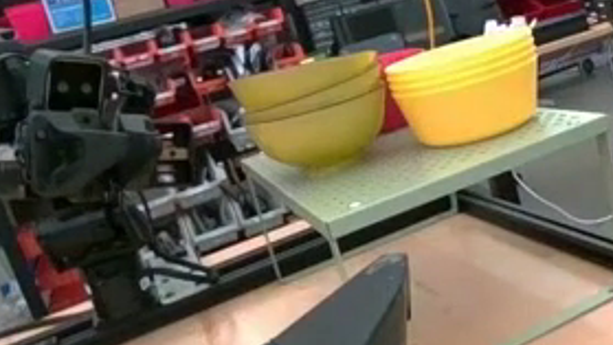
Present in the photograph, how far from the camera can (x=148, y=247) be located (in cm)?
76.2

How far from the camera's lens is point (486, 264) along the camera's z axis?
0.631 meters

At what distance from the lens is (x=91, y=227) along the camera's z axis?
2.338 feet

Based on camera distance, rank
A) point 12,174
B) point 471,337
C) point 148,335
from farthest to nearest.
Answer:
1. point 148,335
2. point 12,174
3. point 471,337

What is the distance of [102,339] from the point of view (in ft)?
2.401

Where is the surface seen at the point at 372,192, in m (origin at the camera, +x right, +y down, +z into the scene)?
(0.045, 0.013, 0.469)

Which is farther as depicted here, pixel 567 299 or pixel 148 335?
pixel 148 335

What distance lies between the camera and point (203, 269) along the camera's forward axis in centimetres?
77.2

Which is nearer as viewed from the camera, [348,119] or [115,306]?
[348,119]

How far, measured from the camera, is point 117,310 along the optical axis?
74.6 cm

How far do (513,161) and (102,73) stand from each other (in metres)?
0.337

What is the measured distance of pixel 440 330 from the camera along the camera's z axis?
0.543m

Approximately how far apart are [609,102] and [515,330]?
3.768 meters

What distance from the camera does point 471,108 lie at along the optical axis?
1.524 feet

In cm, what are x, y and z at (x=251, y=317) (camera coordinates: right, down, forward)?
(-4.7, 13.6, 69.3)

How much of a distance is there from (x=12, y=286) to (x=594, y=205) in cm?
226.9

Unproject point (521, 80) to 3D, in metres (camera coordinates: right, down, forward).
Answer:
(0.144, -0.062, 0.457)

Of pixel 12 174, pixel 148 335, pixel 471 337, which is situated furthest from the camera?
pixel 148 335

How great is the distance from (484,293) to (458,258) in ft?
0.301

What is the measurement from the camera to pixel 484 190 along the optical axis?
0.793 metres

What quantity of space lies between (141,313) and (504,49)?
464 mm

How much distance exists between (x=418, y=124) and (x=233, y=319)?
0.298 meters

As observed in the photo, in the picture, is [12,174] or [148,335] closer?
[12,174]
